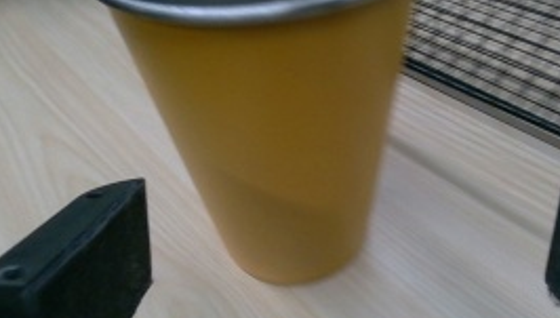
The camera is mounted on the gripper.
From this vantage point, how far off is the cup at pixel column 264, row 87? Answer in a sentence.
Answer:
The photo places the cup at pixel column 264, row 87 at a depth of 9.7 cm.
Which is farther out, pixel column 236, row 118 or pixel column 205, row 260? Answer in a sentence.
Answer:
Comparing pixel column 236, row 118 with pixel column 205, row 260, the object at greater depth is pixel column 205, row 260.
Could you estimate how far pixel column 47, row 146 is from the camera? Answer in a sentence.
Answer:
The distance between the lens and pixel column 47, row 146 is 24.1 cm.
